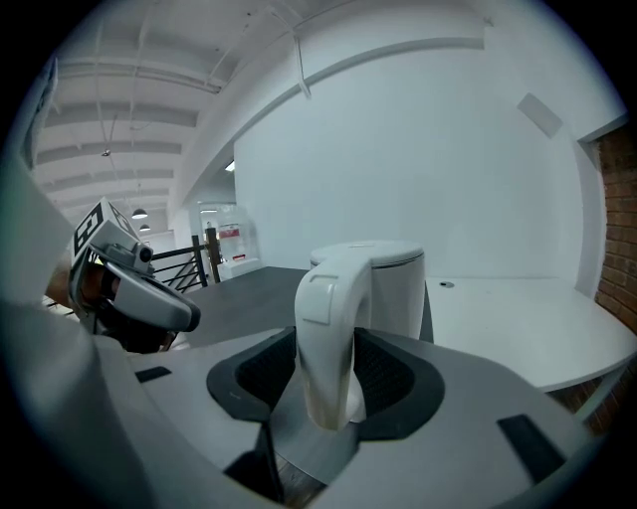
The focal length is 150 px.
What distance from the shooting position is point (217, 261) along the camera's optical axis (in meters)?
2.126

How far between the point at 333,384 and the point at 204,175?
283.7cm

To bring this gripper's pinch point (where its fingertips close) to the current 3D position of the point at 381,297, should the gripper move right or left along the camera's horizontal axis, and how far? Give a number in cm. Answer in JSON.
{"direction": "right", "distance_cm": 5.5}

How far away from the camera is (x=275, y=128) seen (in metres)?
0.946

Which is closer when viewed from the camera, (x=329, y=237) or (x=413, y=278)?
(x=413, y=278)

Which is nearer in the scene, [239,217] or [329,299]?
[329,299]

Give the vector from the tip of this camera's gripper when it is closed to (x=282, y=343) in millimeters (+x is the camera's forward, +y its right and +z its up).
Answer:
(-21, -18, -3)

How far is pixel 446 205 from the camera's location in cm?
54.7

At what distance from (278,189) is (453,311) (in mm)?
1201

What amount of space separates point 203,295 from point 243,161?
1242 millimetres

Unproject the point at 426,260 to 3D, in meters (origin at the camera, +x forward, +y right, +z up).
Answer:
(0.642, 0.504, -0.026)

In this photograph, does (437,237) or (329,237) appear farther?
(329,237)

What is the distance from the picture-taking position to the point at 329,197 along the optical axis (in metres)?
0.844

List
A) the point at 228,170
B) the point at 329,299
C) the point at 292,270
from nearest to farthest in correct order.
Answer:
1. the point at 329,299
2. the point at 292,270
3. the point at 228,170

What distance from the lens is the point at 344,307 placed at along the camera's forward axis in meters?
0.085

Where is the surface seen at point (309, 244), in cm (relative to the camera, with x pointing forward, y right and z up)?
(99.0, -8.6, 7.6)

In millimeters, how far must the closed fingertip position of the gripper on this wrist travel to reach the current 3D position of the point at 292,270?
971

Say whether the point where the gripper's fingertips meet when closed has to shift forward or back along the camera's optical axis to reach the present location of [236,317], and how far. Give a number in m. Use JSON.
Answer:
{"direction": "forward", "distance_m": 0.392}

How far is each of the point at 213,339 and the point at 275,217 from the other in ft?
3.032

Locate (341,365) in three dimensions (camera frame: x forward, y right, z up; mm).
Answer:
(84, 13, -71)

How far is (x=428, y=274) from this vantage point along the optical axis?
25.51 inches

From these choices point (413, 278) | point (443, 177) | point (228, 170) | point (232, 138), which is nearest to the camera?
point (413, 278)

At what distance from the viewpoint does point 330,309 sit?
0.084 m

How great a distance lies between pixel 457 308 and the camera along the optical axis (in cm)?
37.6

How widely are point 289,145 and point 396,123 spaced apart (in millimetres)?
709

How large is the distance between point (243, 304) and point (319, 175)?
2.675 feet

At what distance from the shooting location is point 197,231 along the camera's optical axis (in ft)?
11.503
